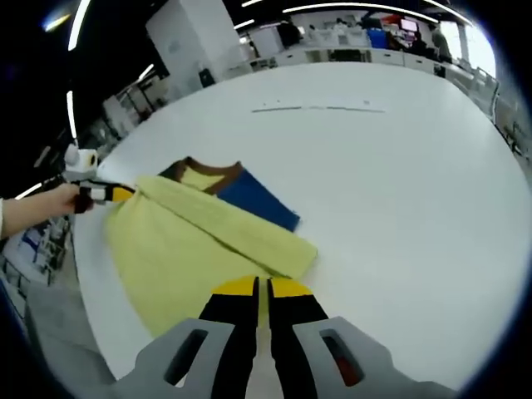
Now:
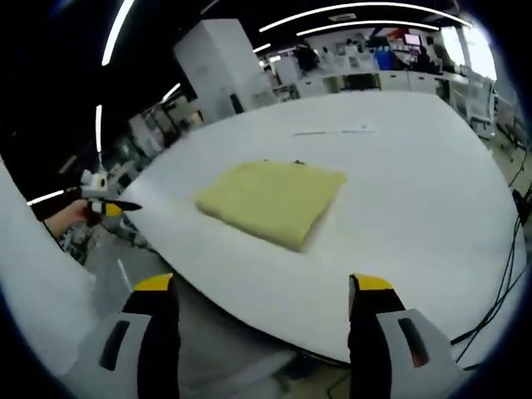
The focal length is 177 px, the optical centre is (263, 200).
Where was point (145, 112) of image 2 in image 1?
[121, 93]
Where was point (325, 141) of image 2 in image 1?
[298, 122]
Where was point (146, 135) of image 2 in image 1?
[121, 117]
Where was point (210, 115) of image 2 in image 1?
[181, 91]
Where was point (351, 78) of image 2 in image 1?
[338, 54]
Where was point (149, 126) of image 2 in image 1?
[124, 107]
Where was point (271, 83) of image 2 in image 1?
[248, 57]
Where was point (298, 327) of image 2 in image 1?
out of view
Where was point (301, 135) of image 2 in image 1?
[261, 111]
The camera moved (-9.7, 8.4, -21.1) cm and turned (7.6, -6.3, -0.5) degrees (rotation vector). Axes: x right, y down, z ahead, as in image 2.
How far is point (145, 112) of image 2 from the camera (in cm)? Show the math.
Match in image 1: (121, 93)
Lens distortion: too large to triangulate
Depth by eye ≈ 477.3 cm
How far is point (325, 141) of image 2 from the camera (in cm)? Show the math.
Match in image 1: (298, 122)
Lens distortion: too large to triangulate
Depth by eye ≈ 49.5 cm
